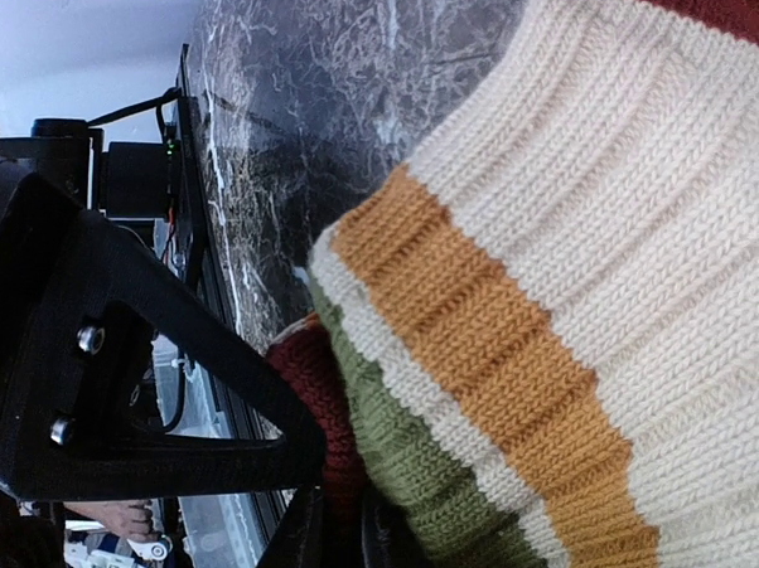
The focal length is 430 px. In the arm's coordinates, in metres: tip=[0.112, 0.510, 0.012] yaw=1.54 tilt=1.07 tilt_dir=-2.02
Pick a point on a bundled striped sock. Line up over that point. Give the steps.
Bundled striped sock: at (538, 301)
Spot straight below the gripper: (375, 493)
Error right in the image ≈ 0.043 m
Error up in the image ≈ 0.051 m
Image right, in the arm's axes = (cos(yaw), sin(yaw)) = (cos(1.54), sin(1.54)) = (0.031, 1.000)
Image up, in the arm's axes = (-sin(yaw), cos(yaw)) = (-1.000, 0.031)
Move = error right × image right + error up × image up = 0.043 × (0.031, 1.000) + 0.051 × (-1.000, 0.031) = (-0.050, 0.045) m
Target = tip + move = (0.112, 0.510) + (-0.050, 0.045) = (0.062, 0.555) m
Length of the move = √((-0.050)² + 0.045²) = 0.067 m
Lined up already (within 0.02 m)? 0.067 ≥ 0.02, so no
